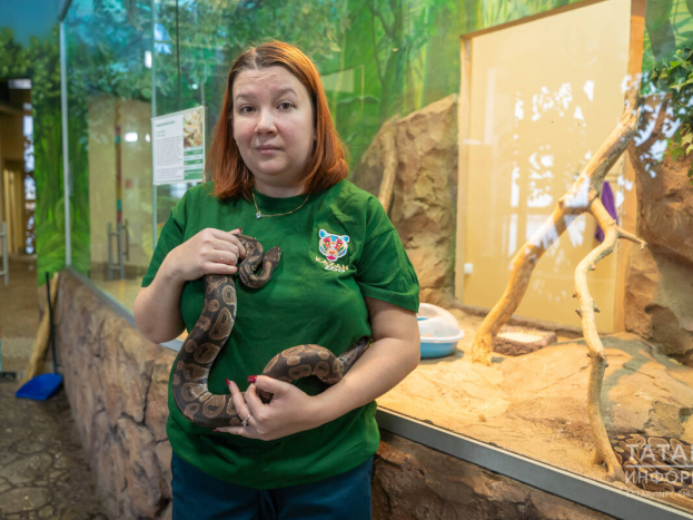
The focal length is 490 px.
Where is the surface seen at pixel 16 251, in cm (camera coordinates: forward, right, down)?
(565, -388, -10)

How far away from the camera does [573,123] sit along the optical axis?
75.0 inches

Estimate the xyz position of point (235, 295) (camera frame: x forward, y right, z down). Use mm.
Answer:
(1175, -269, 86)

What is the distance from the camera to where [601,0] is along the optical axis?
5.93 ft

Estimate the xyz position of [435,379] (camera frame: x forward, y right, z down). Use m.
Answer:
(2.15, 0.39, 0.52)

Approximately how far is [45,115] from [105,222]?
2.19 m

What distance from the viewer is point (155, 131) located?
3.03 meters

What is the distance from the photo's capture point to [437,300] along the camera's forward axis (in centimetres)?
280

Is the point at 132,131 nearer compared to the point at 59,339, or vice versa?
the point at 132,131

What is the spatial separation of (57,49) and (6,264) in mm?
2674

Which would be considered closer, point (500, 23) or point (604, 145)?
point (604, 145)

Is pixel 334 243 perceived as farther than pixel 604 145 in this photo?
No

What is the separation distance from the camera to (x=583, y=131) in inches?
72.3

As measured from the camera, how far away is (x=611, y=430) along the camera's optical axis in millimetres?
1398

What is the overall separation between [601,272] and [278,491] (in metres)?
1.29

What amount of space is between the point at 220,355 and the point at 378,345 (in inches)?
15.5

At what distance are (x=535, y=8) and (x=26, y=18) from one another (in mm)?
6002

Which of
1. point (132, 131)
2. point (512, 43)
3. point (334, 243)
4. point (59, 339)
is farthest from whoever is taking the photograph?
point (59, 339)

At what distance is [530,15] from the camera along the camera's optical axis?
2129 millimetres

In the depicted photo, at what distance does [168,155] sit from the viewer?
112 inches

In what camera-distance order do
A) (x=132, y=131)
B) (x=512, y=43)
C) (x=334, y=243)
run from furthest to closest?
(x=132, y=131) → (x=512, y=43) → (x=334, y=243)

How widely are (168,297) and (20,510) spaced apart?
2.81 meters

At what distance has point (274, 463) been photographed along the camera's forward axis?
1178 mm
